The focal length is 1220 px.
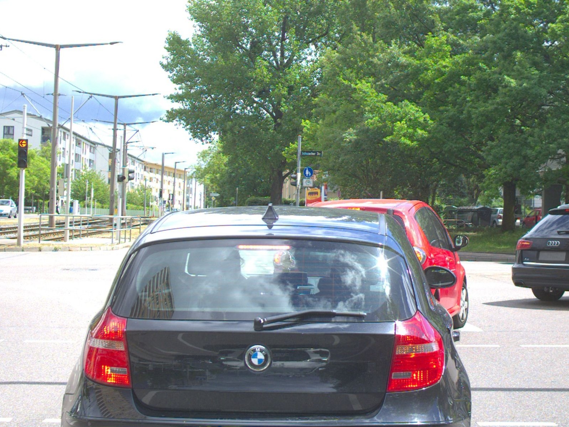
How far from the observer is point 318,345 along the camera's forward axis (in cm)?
455

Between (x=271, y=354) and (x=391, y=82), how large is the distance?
43941 millimetres

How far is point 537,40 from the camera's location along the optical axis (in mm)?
38667

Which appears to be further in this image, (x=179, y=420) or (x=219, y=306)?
(x=219, y=306)

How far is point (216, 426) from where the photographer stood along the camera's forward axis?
4.54 m

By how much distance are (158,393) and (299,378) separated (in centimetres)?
56

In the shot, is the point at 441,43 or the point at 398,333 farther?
the point at 441,43

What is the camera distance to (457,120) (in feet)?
146

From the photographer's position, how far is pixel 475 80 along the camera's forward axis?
4395 cm

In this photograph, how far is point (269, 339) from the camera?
4.47m

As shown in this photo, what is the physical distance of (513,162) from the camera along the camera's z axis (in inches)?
1523

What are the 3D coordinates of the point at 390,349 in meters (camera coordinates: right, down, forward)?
(0.40, 0.51, 4.59)

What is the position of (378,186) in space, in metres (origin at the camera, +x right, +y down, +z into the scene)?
(3.87, -1.09, 50.04)

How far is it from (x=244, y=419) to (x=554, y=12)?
38.1 meters

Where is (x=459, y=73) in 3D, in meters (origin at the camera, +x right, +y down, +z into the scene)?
(6.57, -5.21, 45.73)

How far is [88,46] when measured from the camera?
2500 inches

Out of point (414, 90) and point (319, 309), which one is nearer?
point (319, 309)

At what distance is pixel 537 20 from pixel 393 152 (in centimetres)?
1391

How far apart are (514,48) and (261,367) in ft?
116

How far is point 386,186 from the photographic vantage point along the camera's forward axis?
51.5m

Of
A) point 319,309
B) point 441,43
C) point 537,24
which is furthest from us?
point 441,43

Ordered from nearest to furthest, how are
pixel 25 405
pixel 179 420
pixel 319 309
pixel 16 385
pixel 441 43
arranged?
1. pixel 179 420
2. pixel 319 309
3. pixel 25 405
4. pixel 16 385
5. pixel 441 43

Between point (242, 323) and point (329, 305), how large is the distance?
586 mm
